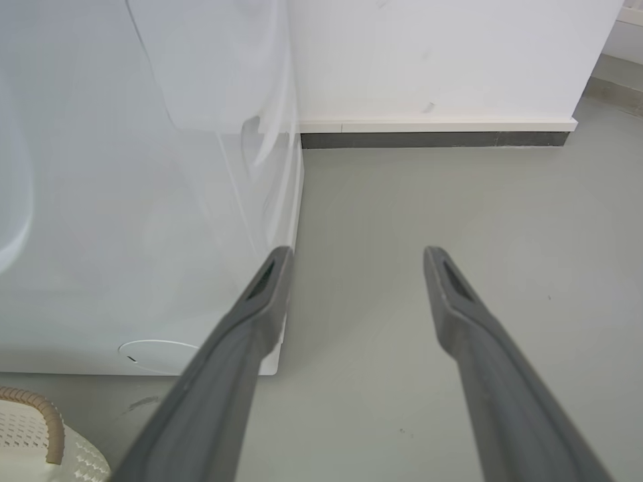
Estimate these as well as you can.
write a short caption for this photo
a two-fingered gripper points down at a plain grey floor next to a glossy white appliance.
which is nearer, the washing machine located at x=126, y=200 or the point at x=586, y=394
the washing machine located at x=126, y=200
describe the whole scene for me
two grey gripper fingers reach in from the bottom edge over a smooth grey floor. a shiny white appliance stands on the left, with part of a cream basket with a tan handle in the lower left corner. at the back there's a white wall with a white ledge and a dark strip along its base.
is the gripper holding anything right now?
no, it's open and empty
